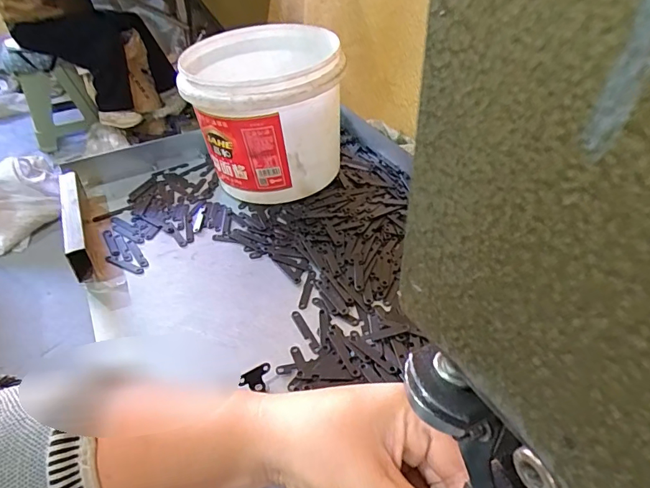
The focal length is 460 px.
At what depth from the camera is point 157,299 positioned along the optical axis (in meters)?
0.446

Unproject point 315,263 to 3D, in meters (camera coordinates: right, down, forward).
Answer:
(-0.010, 0.020, 0.476)

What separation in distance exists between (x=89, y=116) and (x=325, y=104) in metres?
2.229

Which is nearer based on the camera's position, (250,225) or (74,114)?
(250,225)

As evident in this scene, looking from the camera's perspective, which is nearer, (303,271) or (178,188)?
(303,271)

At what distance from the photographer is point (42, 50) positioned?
209.0cm

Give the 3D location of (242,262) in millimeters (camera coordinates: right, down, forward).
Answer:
(-86, 20, 485)

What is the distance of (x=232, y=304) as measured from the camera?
437 millimetres

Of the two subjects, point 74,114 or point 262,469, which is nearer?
point 262,469

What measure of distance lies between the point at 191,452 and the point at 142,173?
462 mm

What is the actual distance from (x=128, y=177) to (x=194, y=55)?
188mm

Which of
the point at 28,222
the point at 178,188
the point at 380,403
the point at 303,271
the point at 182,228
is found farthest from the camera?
the point at 28,222

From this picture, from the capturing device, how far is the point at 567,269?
6.3 cm

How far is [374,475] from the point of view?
217 millimetres

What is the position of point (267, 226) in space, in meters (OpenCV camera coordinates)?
(-0.067, -0.021, 0.533)

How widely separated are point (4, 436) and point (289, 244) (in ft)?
0.975

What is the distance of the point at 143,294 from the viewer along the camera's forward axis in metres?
0.451

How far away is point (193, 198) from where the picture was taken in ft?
1.918

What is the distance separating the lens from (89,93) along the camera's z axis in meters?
2.161

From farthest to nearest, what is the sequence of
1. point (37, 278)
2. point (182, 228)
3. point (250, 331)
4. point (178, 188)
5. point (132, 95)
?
1. point (132, 95)
2. point (37, 278)
3. point (178, 188)
4. point (182, 228)
5. point (250, 331)

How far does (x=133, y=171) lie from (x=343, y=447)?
1.706 feet

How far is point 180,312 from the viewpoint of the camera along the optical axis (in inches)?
16.96

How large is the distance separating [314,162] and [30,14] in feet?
7.165
